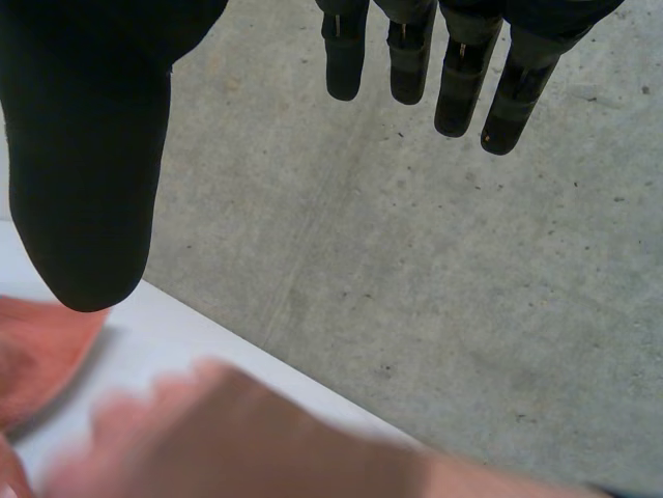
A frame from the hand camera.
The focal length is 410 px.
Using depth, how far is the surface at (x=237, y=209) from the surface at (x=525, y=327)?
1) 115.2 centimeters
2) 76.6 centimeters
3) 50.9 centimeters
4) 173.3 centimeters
3
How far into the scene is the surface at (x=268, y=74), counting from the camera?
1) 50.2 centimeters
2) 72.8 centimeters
2
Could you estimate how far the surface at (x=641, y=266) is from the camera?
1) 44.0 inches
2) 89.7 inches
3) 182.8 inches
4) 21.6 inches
4
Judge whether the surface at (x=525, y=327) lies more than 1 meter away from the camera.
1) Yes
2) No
2
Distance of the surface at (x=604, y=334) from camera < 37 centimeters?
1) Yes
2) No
2
